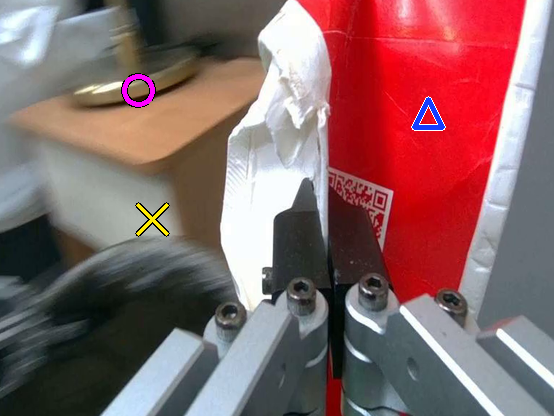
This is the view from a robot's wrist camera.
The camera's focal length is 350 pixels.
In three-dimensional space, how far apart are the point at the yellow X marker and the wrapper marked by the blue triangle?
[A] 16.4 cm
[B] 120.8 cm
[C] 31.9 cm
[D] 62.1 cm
[C]

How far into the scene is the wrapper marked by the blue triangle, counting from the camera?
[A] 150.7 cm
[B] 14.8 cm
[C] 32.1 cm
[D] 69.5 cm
[B]

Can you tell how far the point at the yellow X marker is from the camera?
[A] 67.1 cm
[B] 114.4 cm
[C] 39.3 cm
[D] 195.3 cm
[C]

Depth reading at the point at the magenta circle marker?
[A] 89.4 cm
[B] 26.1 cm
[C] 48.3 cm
[C]

